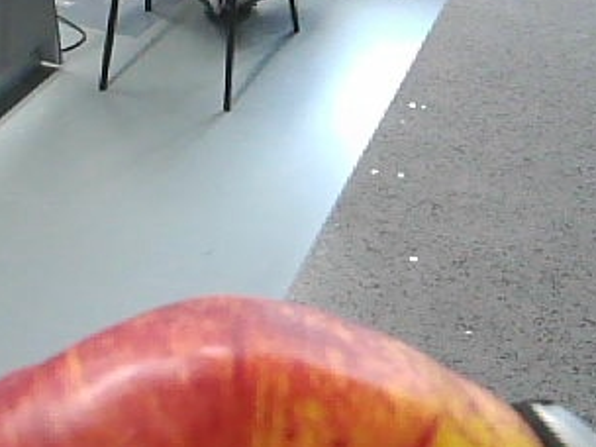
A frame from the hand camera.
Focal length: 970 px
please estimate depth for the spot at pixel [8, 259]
201.9 cm

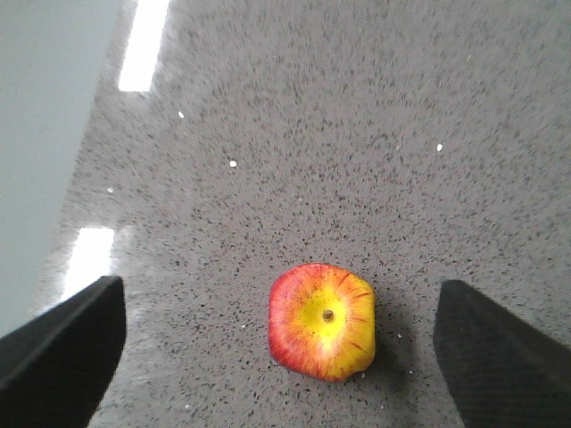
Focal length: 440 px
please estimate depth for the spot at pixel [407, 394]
29.2 cm

